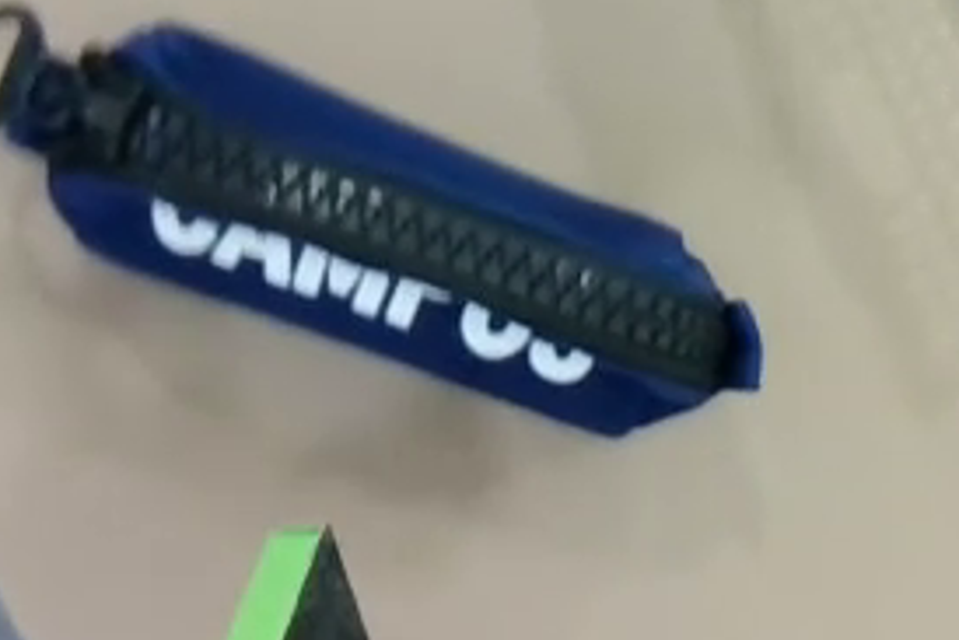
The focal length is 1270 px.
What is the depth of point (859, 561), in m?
0.46
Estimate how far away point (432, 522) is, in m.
0.42
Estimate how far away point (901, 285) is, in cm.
47.2
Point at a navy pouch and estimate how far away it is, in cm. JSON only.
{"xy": [215, 173], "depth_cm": 31.6}
